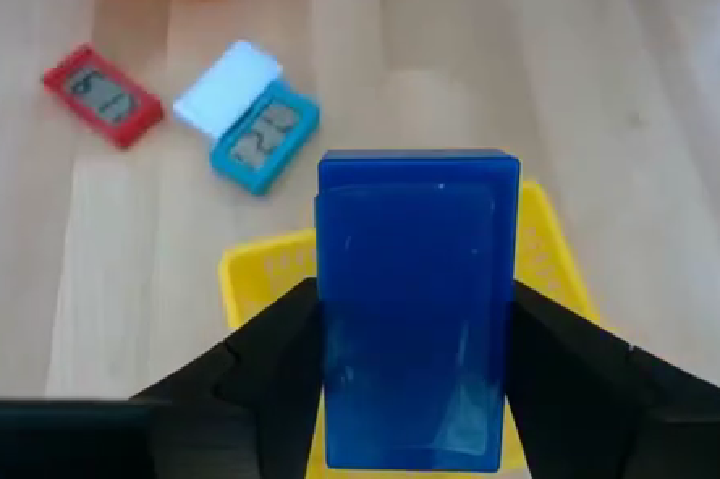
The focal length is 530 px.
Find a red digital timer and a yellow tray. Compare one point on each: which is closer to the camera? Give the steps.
Red digital timer: pixel (86, 81), depth ≈ 30.5 cm
Yellow tray: pixel (266, 266), depth ≈ 23.2 cm
Comparison: 23.2 < 30.5
Closer to the camera: yellow tray
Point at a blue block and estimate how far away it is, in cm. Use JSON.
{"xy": [413, 206], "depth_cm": 9.1}
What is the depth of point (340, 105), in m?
0.325
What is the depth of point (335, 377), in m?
0.099
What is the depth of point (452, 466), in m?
0.105
